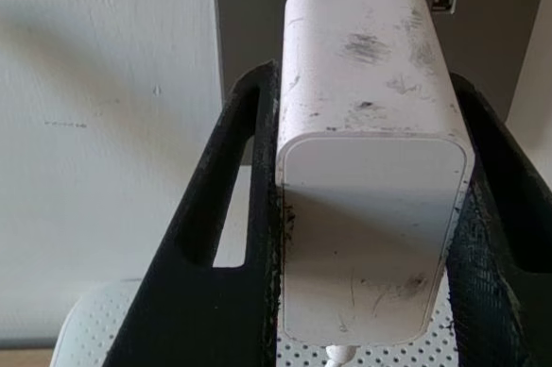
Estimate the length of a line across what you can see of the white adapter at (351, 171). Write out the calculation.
Real size ~ 3.0 cm
Endpoints: (276, 169), (470, 176)
Apparent size = sqrt((470 - 276)**2 + (176 - 169)**2) = 194 px
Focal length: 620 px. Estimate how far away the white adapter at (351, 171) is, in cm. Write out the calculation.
Depth = focal length * real size / apparent size = 620 * 3.0 / 194 = 9.6 cm
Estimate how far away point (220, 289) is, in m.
0.079
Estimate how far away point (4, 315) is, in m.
0.244
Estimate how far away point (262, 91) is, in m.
0.122
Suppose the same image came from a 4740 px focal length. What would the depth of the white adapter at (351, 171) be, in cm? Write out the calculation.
Depth = focal length * real size / apparent size = 4740 * 3.0 / 194 = 73.3 cm
